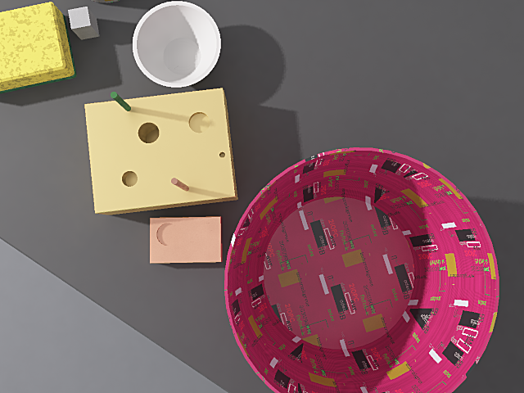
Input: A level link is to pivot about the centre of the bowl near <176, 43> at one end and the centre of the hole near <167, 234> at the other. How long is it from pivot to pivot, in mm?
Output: 175
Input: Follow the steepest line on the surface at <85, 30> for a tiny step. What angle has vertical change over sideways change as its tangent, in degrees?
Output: 89
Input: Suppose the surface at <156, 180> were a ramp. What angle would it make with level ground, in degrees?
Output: 0
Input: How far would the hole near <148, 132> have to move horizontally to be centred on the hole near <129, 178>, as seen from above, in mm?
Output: 44
